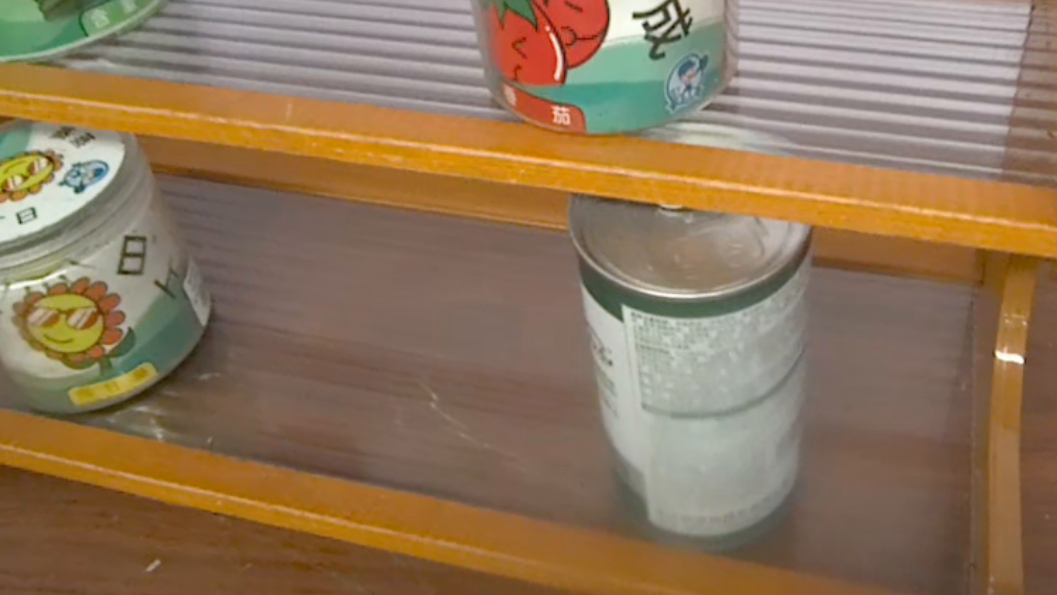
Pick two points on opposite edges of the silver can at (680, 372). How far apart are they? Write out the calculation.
Physical size ≈ 6.9 cm
Edges: (592, 368), (805, 378)
Apparent size = √((805 - 592)² + (378 - 368)²) = 213 px
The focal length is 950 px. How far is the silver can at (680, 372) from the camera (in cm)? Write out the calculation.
Depth = focal length × physical size / apparent size = 950 × 6.9 / 213 = 30.8 cm
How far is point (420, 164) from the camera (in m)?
0.283
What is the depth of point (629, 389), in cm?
30.0
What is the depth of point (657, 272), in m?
0.278
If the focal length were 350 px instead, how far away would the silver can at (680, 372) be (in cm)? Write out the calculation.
Depth = focal length × physical size / apparent size = 350 × 6.9 / 213 = 11.3 cm
